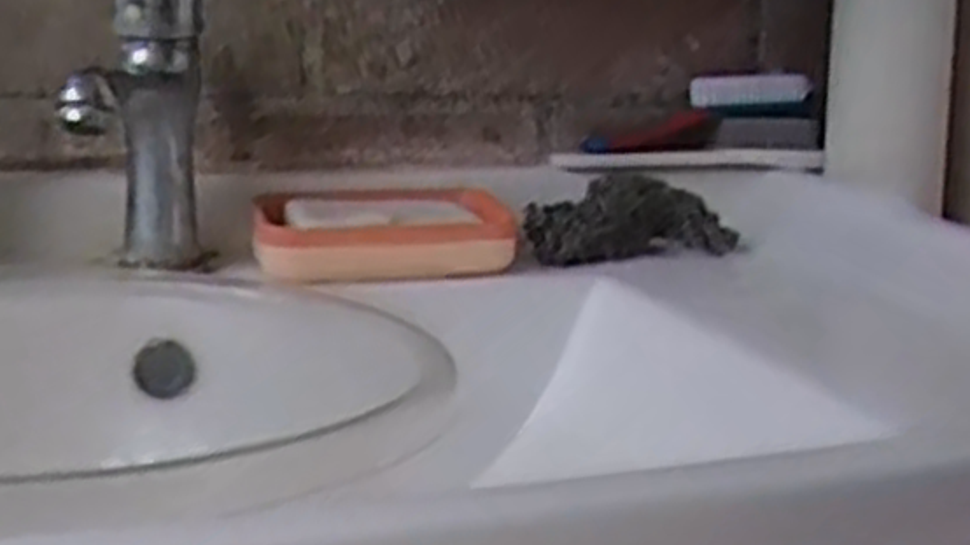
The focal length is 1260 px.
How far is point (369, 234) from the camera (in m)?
0.696
